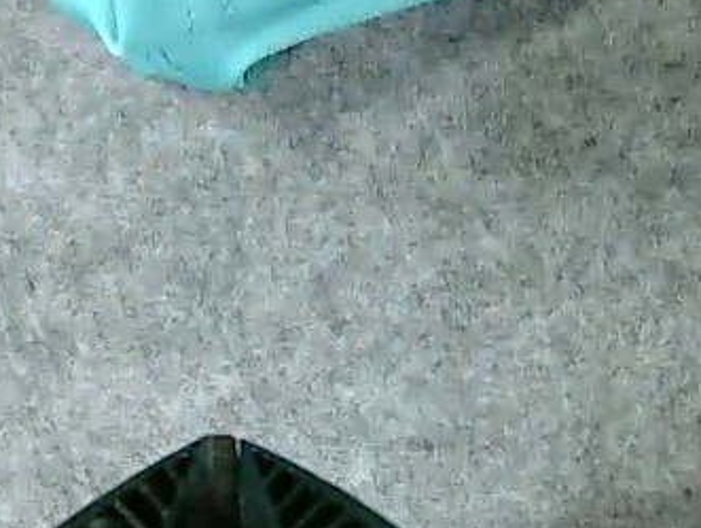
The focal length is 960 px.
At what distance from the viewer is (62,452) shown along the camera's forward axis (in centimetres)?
20.5

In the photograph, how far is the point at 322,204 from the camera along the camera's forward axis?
0.633 feet

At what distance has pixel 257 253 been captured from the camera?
195mm

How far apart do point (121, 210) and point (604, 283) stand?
9.7 centimetres

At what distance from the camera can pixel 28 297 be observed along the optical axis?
7.97 inches

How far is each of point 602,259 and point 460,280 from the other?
0.087 ft

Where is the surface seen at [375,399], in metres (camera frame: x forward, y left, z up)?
(0.194, -0.005, -0.027)

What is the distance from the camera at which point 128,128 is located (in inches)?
7.72

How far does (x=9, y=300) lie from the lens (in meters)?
0.20

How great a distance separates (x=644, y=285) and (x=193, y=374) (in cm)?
9.1

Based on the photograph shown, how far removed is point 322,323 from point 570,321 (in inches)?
1.89

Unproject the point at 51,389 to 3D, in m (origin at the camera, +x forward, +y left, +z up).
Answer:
(0.204, 0.065, -0.027)

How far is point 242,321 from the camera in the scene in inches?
7.73

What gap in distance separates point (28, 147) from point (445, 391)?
0.10 m

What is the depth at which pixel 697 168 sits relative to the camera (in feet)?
0.61

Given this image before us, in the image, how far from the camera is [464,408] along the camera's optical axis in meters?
0.19

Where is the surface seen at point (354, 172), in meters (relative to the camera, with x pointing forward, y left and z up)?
(0.192, -0.001, 0.018)
